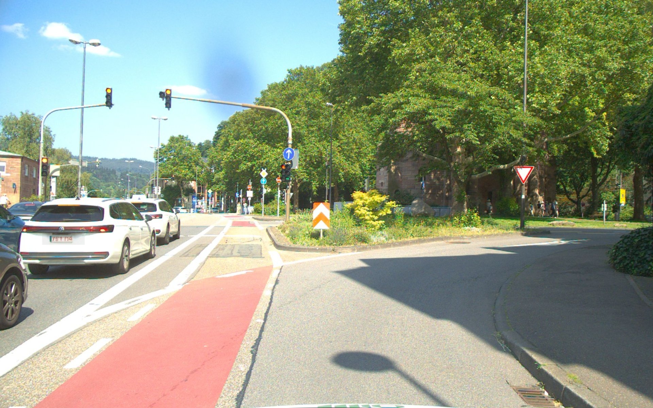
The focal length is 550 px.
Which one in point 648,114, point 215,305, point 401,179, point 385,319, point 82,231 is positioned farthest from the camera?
point 401,179

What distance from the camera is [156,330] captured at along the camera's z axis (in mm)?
6462

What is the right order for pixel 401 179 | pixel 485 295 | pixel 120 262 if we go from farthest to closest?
pixel 401 179
pixel 120 262
pixel 485 295

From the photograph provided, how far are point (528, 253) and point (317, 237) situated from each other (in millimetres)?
6165

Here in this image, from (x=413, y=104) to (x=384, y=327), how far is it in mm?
14172

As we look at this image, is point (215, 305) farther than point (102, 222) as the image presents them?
No

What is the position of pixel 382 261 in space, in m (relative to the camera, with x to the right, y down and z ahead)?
(1.25, 1.43, 13.65)

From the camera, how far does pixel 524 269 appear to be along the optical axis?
11.6 metres

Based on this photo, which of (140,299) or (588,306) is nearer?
(588,306)

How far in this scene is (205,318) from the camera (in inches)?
281

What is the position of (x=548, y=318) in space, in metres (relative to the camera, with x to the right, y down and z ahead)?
(2.71, 1.41, 6.88)

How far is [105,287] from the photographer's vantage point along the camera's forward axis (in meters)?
9.58

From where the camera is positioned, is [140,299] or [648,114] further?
[648,114]

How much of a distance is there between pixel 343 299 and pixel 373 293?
685mm

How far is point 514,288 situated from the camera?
29.8ft

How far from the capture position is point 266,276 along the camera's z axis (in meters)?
10.9

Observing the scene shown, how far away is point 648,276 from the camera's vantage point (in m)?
9.93

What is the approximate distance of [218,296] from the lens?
28.7ft

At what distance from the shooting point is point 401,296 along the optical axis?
28.8 ft

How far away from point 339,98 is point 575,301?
109 feet

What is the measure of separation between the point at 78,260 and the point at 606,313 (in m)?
8.75

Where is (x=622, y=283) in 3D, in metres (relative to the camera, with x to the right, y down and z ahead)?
(4.89, 1.33, 9.25)

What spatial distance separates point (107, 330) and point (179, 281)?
3.83 metres
